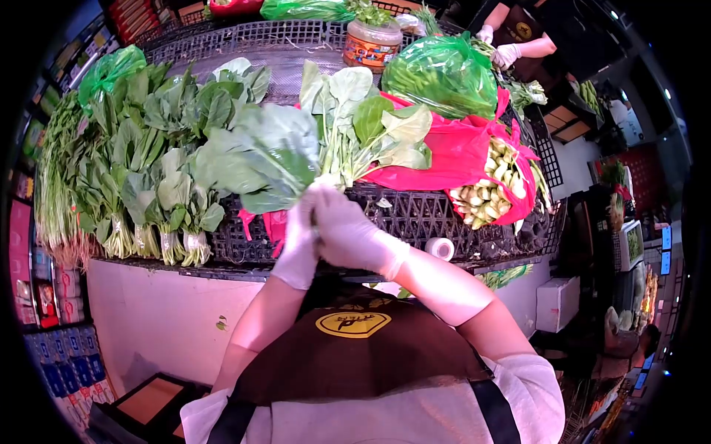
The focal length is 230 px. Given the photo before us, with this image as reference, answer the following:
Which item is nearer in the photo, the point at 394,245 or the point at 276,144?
the point at 394,245

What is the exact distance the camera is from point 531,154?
0.41m

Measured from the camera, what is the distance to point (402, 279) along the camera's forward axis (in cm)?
27.1

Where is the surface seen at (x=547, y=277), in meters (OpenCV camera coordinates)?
(1.935, 0.547, 1.581)

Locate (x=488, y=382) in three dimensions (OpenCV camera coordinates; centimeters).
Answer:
(12.9, 15.1, 14.6)

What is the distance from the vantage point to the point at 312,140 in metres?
0.35

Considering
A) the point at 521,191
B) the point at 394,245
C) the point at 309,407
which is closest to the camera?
the point at 309,407

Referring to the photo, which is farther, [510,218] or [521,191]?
[510,218]

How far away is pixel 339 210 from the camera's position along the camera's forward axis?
0.32 meters

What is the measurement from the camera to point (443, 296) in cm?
26.6

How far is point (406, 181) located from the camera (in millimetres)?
519

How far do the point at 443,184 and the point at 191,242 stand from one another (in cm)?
57.4

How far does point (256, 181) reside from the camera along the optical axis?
11.41 inches

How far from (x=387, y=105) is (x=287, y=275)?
41.3cm

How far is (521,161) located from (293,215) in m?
0.50

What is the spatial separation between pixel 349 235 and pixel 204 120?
1.219 feet

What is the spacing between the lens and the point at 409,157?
531mm

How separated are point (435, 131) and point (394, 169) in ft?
0.47

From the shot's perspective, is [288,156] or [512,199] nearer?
[288,156]

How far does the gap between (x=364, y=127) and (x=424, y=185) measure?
0.615ft

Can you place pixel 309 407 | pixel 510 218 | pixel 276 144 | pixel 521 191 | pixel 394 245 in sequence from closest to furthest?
pixel 309 407 < pixel 394 245 < pixel 276 144 < pixel 521 191 < pixel 510 218

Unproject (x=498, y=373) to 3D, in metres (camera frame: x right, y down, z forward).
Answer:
(0.147, 0.153, 0.155)

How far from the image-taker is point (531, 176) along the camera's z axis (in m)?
0.42
